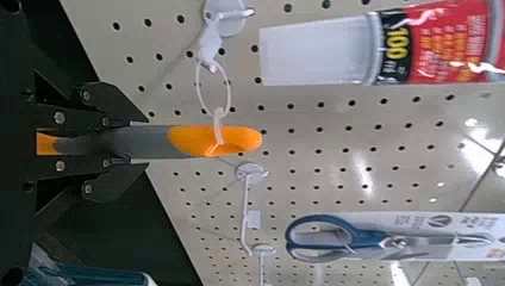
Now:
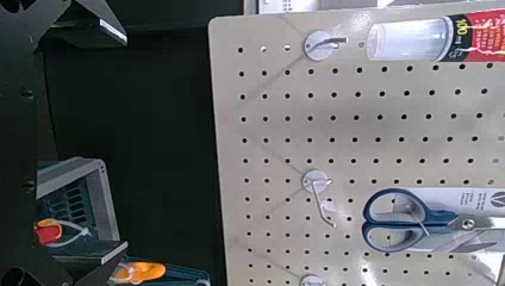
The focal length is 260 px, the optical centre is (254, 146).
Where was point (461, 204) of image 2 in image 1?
[396, 224]
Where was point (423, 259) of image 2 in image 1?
hidden
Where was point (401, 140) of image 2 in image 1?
[349, 129]
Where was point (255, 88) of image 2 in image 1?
[154, 77]
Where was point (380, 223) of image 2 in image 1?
[303, 246]
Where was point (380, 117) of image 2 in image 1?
[321, 104]
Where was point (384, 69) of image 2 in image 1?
hidden
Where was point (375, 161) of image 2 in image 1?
[318, 151]
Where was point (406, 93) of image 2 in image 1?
hidden
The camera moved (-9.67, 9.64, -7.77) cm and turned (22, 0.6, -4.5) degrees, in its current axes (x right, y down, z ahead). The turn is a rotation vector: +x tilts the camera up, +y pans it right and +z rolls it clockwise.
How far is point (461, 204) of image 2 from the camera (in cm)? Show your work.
In image 1: (396, 224)
Lens distortion: small
Without the rotation = (396, 224) rotated by (-22, -0.6, 4.5) degrees = (413, 368)
Shift in y = 368 − 204 = 164 px
Pixels from centre = 368 − 146 = 222 px
Depth = (focal length × move down − pixels from centre × move ahead) ÷ shift = (260 × 9.64 − 222 × (-7.77)) ÷ 164 = (2506.4 − (-1724.94)) ÷ 164 = 4231.34 ÷ 164 = 25.8 cm
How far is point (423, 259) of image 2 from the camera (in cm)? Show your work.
In image 1: hidden, so can't triangulate
Depth by eye ≈ 36.8 cm
